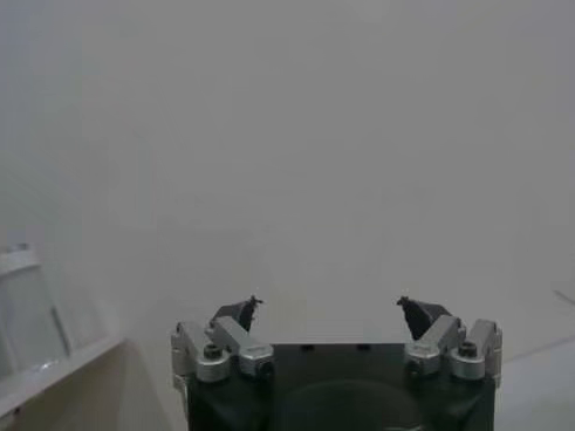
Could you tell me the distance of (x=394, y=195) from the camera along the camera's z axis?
60.1 cm

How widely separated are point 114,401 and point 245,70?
0.599 metres

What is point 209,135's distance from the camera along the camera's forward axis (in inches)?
24.55

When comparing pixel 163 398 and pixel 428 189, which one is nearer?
pixel 428 189

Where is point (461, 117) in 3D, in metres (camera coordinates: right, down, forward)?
(0.270, -0.151, 0.580)

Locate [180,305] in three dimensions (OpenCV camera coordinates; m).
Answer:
(-0.177, 0.149, 0.651)

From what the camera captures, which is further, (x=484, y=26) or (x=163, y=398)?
(x=163, y=398)

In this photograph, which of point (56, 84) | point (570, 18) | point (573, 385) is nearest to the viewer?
point (573, 385)

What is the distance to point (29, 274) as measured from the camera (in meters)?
0.578

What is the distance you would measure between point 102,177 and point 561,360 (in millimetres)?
765

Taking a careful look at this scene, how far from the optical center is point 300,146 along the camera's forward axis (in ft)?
2.001

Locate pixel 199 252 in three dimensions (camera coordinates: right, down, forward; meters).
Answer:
(-0.143, 0.060, 0.641)

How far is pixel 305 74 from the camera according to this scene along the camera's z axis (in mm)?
599

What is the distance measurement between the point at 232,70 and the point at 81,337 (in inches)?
20.21

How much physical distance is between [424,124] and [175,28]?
0.420 m

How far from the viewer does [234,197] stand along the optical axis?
627mm

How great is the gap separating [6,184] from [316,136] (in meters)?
0.523

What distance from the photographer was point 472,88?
0.574m

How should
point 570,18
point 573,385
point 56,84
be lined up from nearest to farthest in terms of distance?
point 573,385 < point 570,18 < point 56,84

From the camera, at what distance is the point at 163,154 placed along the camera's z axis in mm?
634

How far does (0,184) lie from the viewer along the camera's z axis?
0.665m

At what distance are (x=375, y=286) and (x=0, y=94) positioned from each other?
0.688 meters
